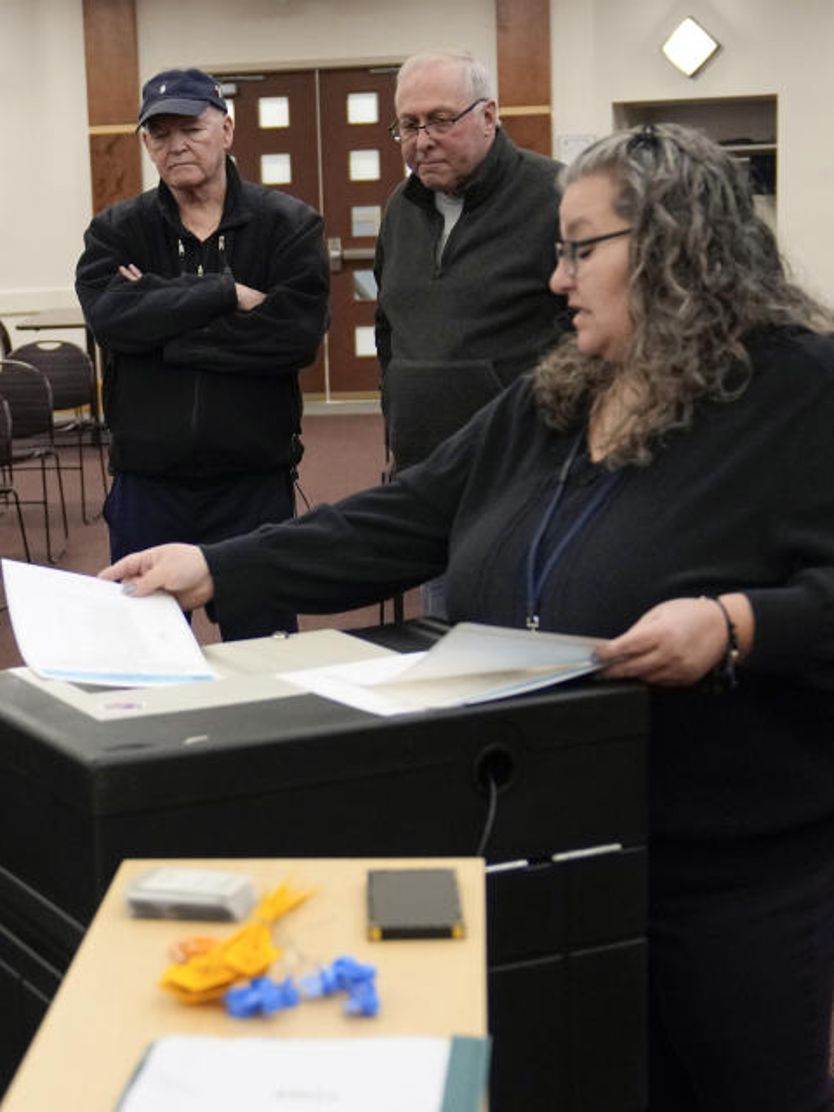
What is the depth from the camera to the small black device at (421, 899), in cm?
142.5
